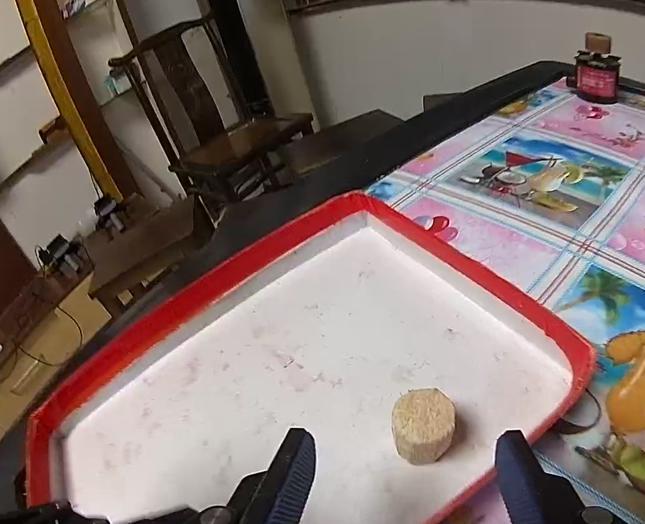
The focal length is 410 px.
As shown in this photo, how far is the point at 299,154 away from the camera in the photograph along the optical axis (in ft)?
3.92

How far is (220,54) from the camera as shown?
1575 millimetres

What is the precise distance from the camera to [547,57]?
1058mm

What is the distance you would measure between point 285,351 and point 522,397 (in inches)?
5.25

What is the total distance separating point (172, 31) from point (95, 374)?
4.972 feet

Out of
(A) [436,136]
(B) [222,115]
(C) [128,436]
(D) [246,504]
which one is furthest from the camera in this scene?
(B) [222,115]

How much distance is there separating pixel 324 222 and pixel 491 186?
137 mm

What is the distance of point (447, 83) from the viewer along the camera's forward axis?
1434mm

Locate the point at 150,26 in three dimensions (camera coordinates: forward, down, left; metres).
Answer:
(1.509, -1.069, 0.812)

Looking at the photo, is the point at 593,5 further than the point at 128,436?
Yes

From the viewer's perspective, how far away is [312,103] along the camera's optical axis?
2091 mm

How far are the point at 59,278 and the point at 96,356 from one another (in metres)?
1.62

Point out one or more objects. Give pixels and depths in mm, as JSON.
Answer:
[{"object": "red-rimmed tray", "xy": [325, 207], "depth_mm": 292}]

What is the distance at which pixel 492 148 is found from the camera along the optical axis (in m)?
0.36

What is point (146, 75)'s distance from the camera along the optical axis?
56.58 inches

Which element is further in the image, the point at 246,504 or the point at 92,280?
the point at 92,280

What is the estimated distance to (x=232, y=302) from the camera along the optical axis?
282 millimetres

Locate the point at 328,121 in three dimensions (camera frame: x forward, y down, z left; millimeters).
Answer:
(2124, -752, -9)
